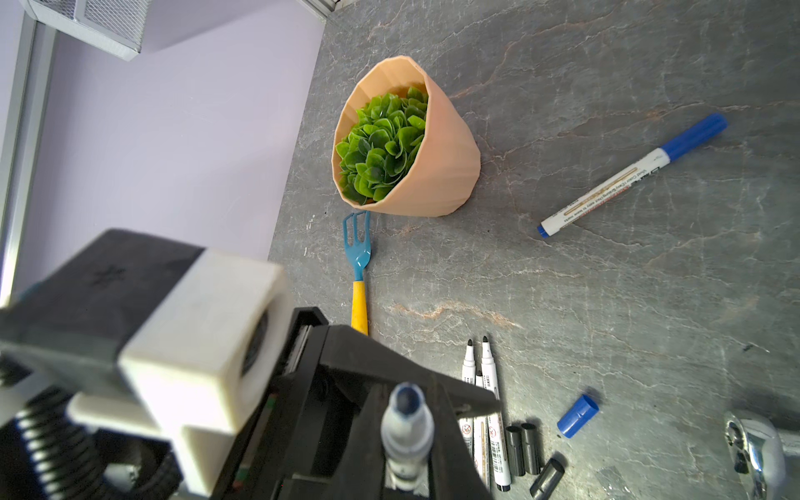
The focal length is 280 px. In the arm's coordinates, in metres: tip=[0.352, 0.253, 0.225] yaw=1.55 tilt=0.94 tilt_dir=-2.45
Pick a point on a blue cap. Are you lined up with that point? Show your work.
Blue cap: at (584, 408)
Going straight down, the gripper lands at: (559, 337)
Offset right in the image ≈ 0.015 m
Offset up in the image ≈ -0.049 m
Image right, in the arm's axes = (cos(yaw), sin(yaw)) = (cos(1.55), sin(1.55)) = (0.021, 1.000)
Image up, in the arm's axes = (-sin(yaw), cos(yaw)) = (-1.000, 0.021)
Move = offset right · image right + offset up · image up = 0.015 · (0.021, 1.000) + (-0.049) · (-1.000, 0.021) = (0.049, 0.014) m
New position = tip + move = (0.352, 0.253) + (0.049, 0.014) = (0.401, 0.267) m
Distance to move = √(0.049² + 0.014²) = 0.051 m
Lined up (within 0.02 m)? 0.051 ≥ 0.02, so no
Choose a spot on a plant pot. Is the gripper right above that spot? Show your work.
Plant pot: at (434, 190)
Going straight down, the gripper lands at: (559, 337)
Offset right in the image ≈ -0.079 m
Offset up in the image ≈ 0.127 m
Image right, in the arm's axes = (cos(yaw), sin(yaw)) = (cos(1.55), sin(1.55)) = (0.021, 1.000)
Image up, in the arm's axes = (-sin(yaw), cos(yaw)) = (-1.000, 0.021)
Move = offset right · image right + offset up · image up = -0.079 · (0.021, 1.000) + 0.127 · (-1.000, 0.021) = (-0.129, -0.076) m
New position = tip + move = (0.352, 0.253) + (-0.129, -0.076) = (0.223, 0.177) m
Distance to move = √((-0.129)² + (-0.076)²) = 0.150 m
Lined up (within 0.02 m)? 0.150 ≥ 0.02, so no
